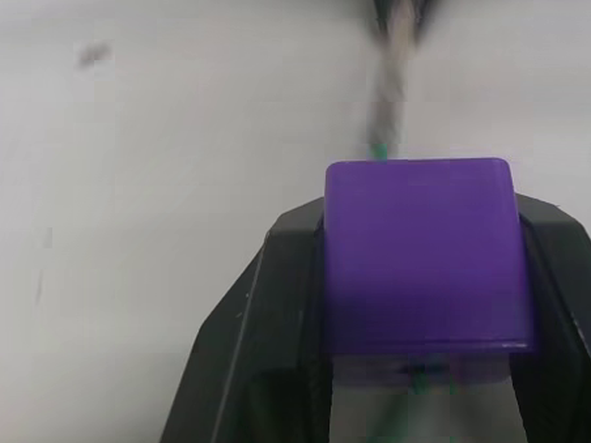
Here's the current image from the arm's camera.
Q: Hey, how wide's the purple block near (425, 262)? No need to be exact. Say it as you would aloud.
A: one inch
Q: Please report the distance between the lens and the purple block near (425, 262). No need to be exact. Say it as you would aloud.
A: three inches
